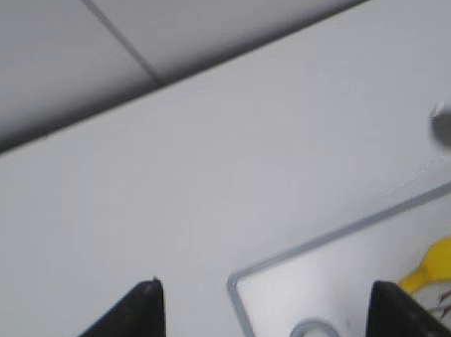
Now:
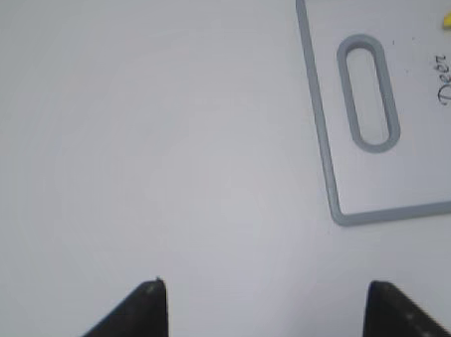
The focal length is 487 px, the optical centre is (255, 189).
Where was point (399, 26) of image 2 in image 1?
[350, 299]
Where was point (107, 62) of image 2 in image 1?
out of view
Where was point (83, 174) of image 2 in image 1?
out of view
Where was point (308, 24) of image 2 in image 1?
[248, 315]
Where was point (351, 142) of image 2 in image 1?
out of view
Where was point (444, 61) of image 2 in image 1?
out of view
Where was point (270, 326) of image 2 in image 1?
out of view
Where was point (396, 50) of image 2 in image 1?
[354, 331]
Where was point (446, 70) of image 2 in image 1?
out of view
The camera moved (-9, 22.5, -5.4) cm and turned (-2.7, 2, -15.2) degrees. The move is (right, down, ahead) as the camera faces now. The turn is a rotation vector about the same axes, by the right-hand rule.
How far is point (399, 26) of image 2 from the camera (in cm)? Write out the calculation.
Same point in image 1: (350, 299)
Lens distortion: small
With the camera's turn undone = (350, 299) rotated by (2.7, -2, 15.2) degrees = (303, 293)
Parallax in y = 293 - 26 = 267 px
Pixels from centre = 293 - 189 = 104 px
Depth = (focal length * move down - pixels from centre * move ahead) / parallax = (487 * 22.5 - 104 * (-5.4)) / 267 = (10957.5 - (-561.6)) / 267 = 11519.1 / 267 = 43.1 cm
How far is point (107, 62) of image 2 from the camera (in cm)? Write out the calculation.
Same point in image 1: out of view, so can't triangulate
Estimated depth: about 46.0 cm
